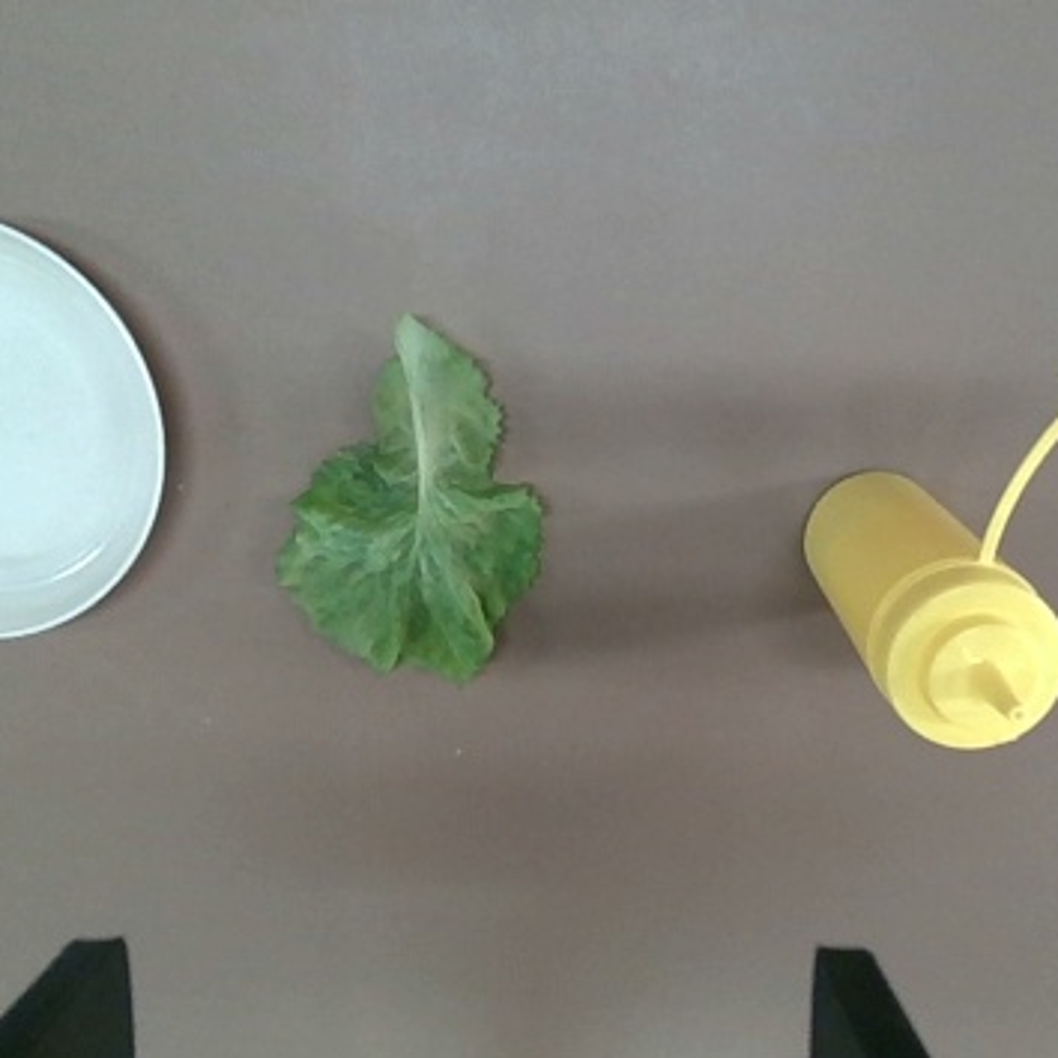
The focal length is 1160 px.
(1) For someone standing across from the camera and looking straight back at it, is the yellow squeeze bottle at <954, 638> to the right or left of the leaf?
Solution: left
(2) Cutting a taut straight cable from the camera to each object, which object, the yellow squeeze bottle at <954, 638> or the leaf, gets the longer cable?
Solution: the leaf
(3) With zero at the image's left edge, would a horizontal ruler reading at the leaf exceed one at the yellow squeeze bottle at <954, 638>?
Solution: no
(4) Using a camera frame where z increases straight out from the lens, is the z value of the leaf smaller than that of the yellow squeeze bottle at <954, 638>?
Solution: no
